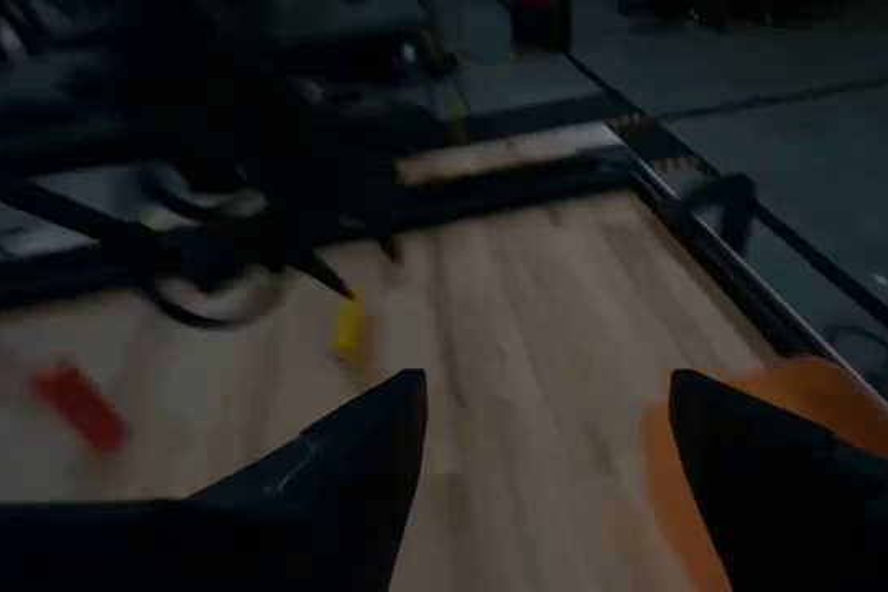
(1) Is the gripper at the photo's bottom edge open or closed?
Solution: The gripper is open, with a wide gap between its two dark fingers.
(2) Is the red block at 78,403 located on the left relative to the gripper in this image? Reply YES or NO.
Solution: YES.
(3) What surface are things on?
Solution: They are on a light wooden tabletop with a dark frame along its edges.
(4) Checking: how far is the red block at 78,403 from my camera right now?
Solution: 36.0 cm.
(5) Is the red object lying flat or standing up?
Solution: Lying flat
